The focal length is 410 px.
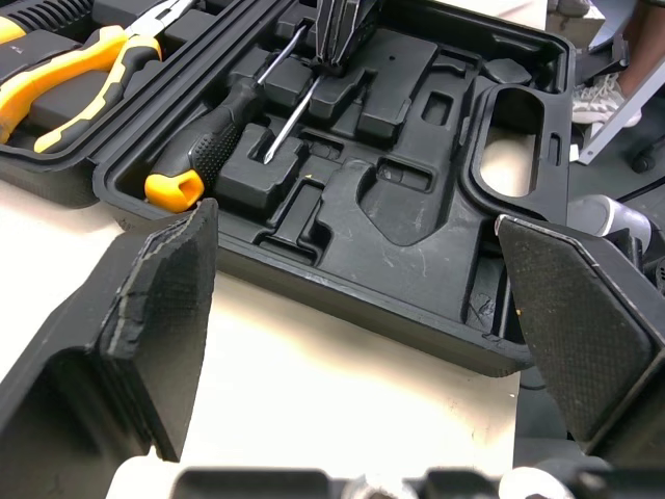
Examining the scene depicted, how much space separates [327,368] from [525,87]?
0.609ft

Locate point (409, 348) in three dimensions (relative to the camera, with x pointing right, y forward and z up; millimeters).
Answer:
(31, 167, -41)

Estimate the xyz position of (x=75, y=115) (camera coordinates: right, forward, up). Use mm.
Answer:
(-122, 190, 63)

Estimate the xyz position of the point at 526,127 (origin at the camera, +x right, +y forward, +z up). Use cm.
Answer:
(11.4, 24.0, 7.2)

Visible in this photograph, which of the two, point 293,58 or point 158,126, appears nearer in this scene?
point 158,126

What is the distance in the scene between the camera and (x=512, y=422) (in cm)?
15.3

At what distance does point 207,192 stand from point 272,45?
12.2 cm

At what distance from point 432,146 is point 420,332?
0.383 feet

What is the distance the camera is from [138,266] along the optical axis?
0.208 ft

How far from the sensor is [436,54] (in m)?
0.26

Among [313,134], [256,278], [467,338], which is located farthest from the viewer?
[313,134]

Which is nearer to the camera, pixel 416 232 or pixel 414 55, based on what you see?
pixel 416 232

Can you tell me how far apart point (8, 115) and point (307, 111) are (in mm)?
140

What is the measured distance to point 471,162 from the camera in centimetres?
19.5

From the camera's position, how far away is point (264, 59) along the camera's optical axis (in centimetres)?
23.2

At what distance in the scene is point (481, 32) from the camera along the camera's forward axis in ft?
0.87

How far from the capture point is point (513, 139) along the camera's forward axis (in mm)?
244

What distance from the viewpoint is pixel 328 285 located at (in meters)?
0.15

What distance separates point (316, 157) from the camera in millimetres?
209

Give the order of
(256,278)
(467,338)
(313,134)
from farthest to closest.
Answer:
(313,134), (256,278), (467,338)

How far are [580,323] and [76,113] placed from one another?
0.716 ft

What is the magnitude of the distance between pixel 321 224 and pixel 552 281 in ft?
0.36

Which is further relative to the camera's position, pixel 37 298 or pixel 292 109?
pixel 292 109
